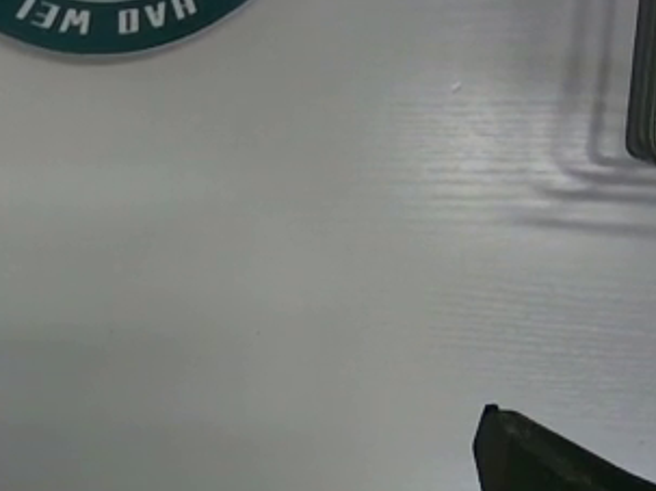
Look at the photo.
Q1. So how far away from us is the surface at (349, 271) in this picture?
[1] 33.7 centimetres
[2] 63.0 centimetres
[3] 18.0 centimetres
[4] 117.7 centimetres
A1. 1

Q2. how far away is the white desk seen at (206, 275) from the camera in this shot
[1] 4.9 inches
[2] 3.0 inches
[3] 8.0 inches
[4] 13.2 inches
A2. 4

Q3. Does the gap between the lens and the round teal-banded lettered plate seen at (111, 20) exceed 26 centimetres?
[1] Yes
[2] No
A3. 1

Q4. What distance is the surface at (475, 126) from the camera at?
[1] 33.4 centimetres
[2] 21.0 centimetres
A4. 1

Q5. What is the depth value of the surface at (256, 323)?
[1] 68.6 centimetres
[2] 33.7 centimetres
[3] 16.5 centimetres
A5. 2

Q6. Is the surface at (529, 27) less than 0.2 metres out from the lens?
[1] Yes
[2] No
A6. 2

